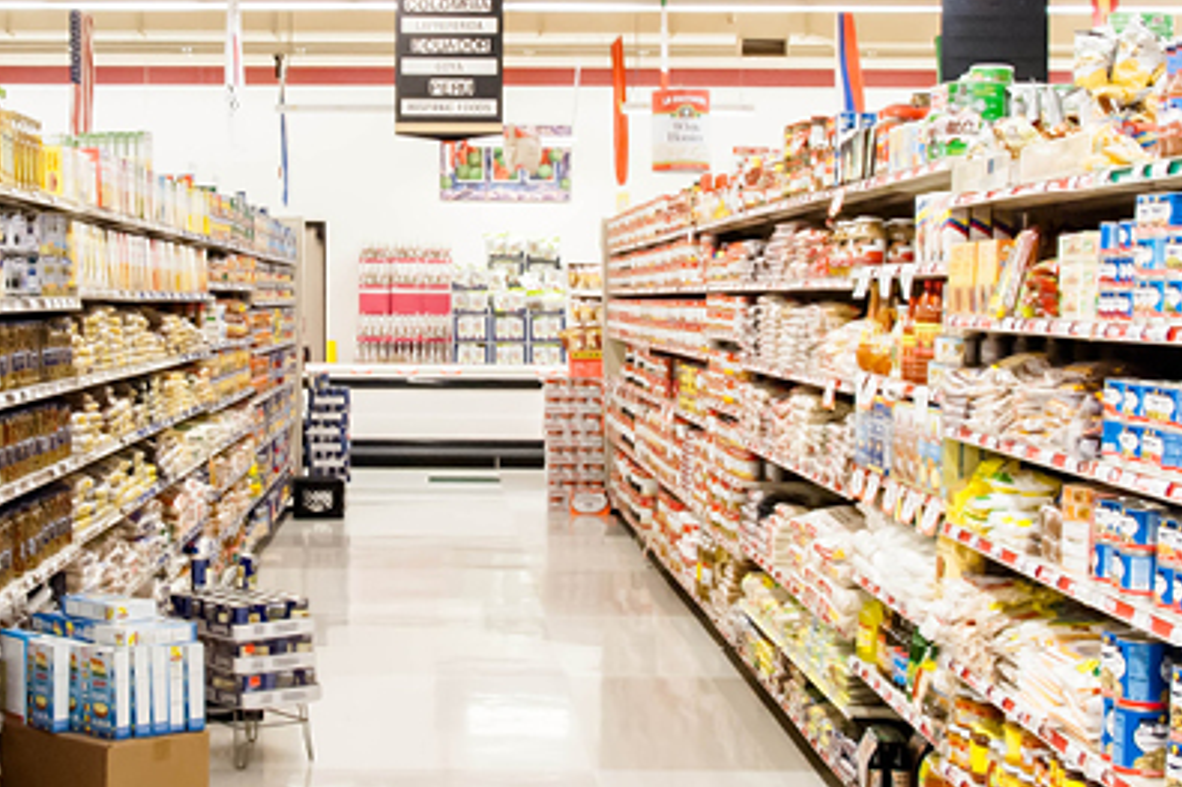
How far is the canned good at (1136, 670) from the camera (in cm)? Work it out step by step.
Edge pixels: (1126, 634), (1126, 707)
Physical size ≈ 16.9 cm
Apparent size = 707 - 634 = 73 px
Focal length ≈ 1430 px
Depth = focal length · physical size / apparent size = 1430 · 16.9 / 73 = 331.1 cm
